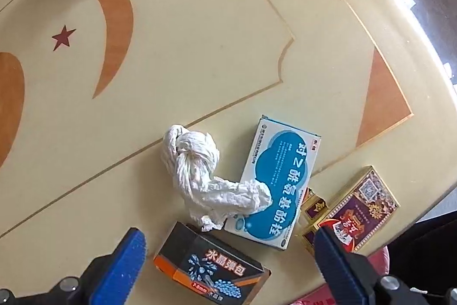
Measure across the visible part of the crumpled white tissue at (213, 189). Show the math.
Real size: about 9.9 cm
Edge pixels: (162, 143), (244, 216)
Size in pixels = sqrt((244 - 162)^2 + (216 - 143)^2) = 110 px
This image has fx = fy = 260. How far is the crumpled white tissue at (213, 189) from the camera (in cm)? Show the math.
Distance = focal length * real size / size in pixels = 260 * 9.9 / 110 = 23.4 cm
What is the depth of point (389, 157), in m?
0.26
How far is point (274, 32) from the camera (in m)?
0.27
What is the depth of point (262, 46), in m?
0.27
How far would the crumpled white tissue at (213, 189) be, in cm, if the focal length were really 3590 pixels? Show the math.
Distance = focal length * real size / size in pixels = 3590 * 9.9 / 110 = 323.1 cm
